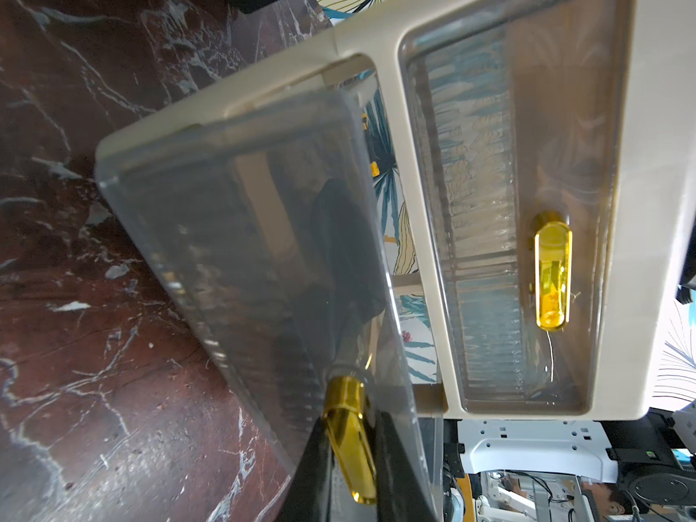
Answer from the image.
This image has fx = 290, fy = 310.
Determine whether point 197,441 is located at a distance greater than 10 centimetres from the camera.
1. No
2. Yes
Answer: 2.
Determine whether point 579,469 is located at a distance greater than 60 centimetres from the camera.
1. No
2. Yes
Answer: 1.
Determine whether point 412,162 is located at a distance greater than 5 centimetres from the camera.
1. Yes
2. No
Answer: 1.
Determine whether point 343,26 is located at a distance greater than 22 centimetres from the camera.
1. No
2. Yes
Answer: 1.
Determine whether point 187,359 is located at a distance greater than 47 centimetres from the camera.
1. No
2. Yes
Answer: 1.
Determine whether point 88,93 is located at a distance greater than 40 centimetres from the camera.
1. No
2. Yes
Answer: 1.
